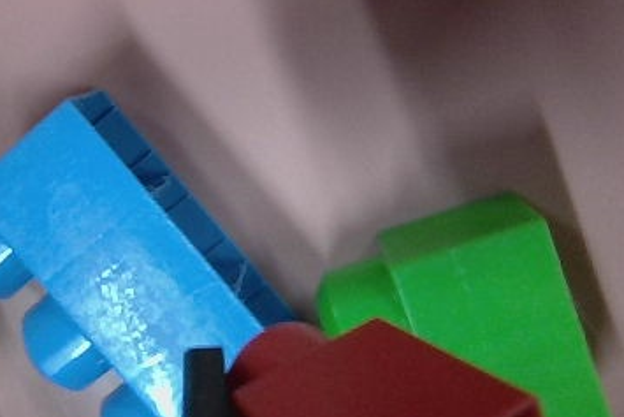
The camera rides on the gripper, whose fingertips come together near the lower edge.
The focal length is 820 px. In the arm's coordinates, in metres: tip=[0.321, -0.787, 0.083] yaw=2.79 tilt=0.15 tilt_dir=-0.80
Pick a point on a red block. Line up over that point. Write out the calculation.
Red block: pixel (387, 403)
Spot straight below the gripper: (257, 400)
Offset right in the image ≈ 0.023 m
Offset up in the image ≈ 0.014 m
Image right, in the arm's axes = (cos(yaw), sin(yaw)) = (cos(2.79), sin(2.79)) = (-0.939, 0.344)
Image up, in the arm's axes = (-sin(yaw), cos(yaw)) = (-0.344, -0.939)
Move = offset right × image right + offset up × image up = 0.023 × (-0.939, 0.344) + 0.014 × (-0.344, -0.939) = (-0.026, -0.005) m
Goal = tip + move = (0.321, -0.787) + (-0.026, -0.005) = (0.295, -0.792) m
Length of the move = √((-0.026)² + (-0.005)²) = 0.026 m
Lined up already (within 0.02 m)? 0.026 ≥ 0.02, so no
